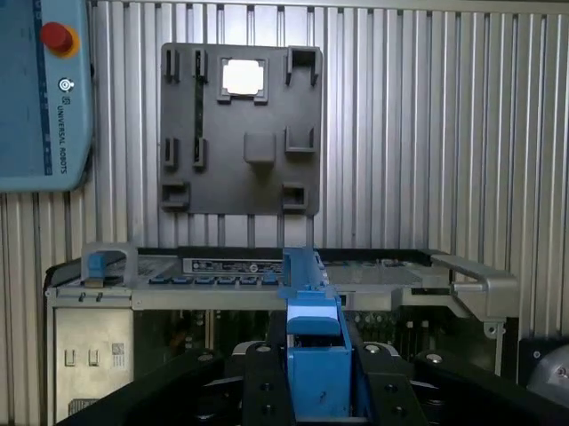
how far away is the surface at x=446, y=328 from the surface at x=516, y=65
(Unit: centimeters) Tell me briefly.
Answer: Approximately 36.9 centimetres.
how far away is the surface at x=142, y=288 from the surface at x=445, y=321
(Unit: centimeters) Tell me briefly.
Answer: Approximately 34.7 centimetres.
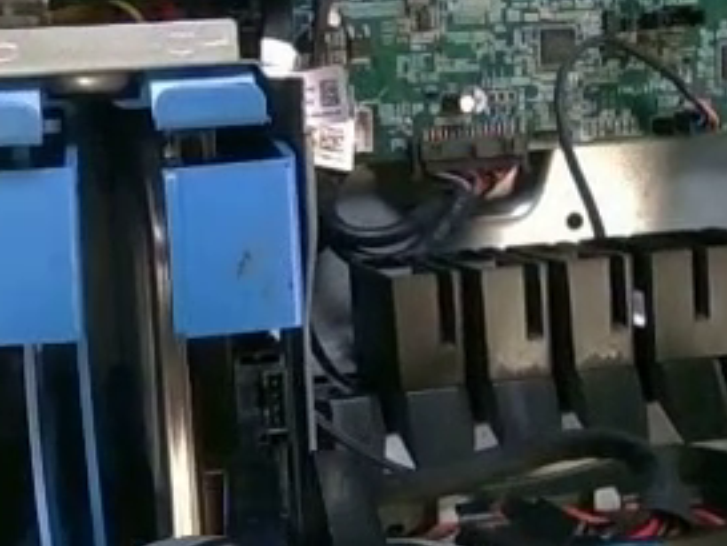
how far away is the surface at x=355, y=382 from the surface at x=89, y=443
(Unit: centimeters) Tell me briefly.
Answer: Approximately 8.3 centimetres.
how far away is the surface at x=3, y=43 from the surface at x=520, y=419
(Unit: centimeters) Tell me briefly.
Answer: Approximately 14.7 centimetres.
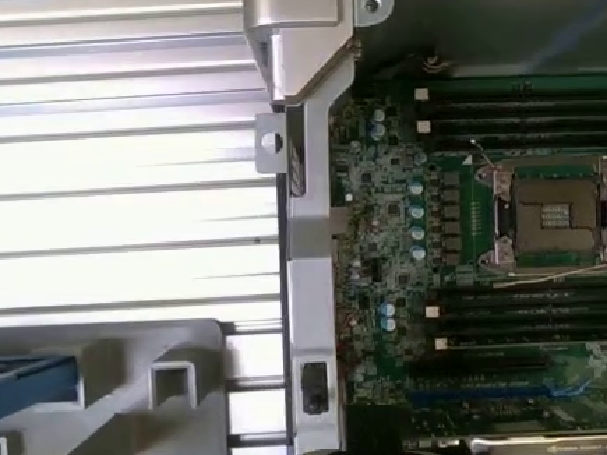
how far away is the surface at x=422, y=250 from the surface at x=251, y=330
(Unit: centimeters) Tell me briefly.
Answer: Approximately 12.7 centimetres.
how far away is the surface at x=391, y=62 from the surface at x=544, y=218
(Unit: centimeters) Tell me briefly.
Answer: Approximately 14.4 centimetres.
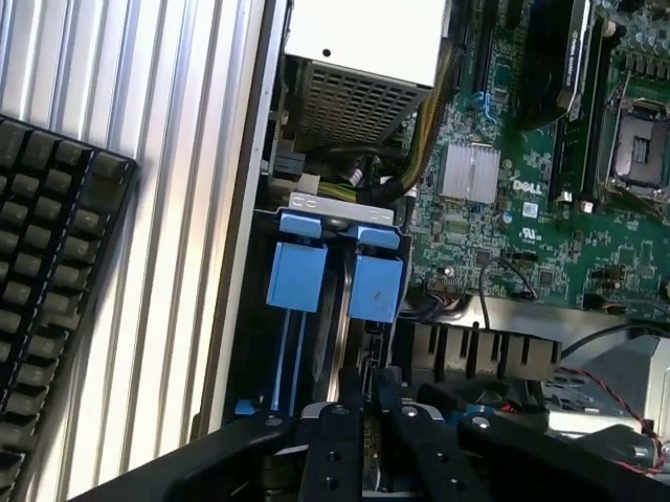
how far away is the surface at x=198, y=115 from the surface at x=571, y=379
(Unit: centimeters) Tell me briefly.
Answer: Approximately 35.8 centimetres.
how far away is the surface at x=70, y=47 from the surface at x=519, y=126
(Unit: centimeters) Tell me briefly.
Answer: Approximately 34.3 centimetres.
